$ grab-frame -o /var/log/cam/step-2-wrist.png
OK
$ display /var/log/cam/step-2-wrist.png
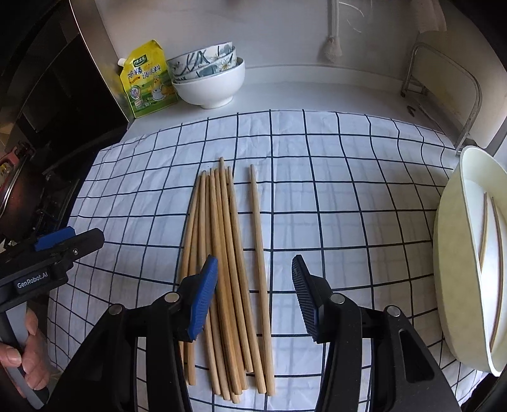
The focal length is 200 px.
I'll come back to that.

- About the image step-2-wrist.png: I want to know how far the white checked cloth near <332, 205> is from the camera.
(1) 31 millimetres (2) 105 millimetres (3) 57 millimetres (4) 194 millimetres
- 4
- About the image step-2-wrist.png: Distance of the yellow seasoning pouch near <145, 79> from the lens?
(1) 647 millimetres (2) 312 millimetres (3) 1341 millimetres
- 2
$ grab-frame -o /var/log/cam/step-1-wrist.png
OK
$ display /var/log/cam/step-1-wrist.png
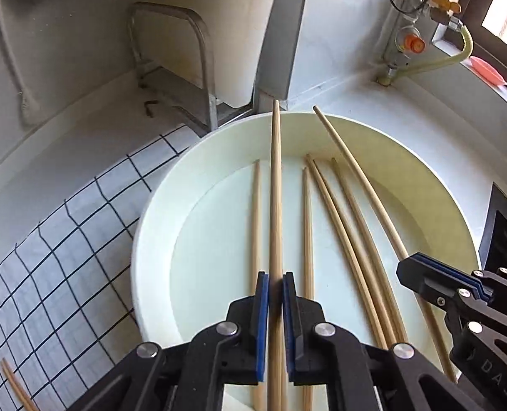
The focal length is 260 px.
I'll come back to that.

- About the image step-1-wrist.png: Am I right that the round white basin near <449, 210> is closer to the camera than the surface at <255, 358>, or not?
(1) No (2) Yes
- 1
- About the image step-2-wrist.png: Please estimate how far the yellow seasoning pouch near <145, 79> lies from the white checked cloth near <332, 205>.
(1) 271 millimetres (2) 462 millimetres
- 2
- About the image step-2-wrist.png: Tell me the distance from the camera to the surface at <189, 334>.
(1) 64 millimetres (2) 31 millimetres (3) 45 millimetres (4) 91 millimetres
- 1
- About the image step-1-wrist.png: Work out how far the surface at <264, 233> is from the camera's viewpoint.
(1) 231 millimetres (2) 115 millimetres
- 1
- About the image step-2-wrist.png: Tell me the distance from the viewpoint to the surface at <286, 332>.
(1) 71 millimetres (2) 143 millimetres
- 2
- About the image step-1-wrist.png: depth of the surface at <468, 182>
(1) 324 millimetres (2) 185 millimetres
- 1
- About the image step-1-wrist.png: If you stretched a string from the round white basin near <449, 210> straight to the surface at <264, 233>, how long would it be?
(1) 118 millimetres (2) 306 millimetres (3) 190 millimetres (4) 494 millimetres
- 3
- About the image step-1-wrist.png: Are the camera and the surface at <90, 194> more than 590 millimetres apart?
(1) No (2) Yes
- 1
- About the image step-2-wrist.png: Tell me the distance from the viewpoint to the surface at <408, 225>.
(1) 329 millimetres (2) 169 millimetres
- 2
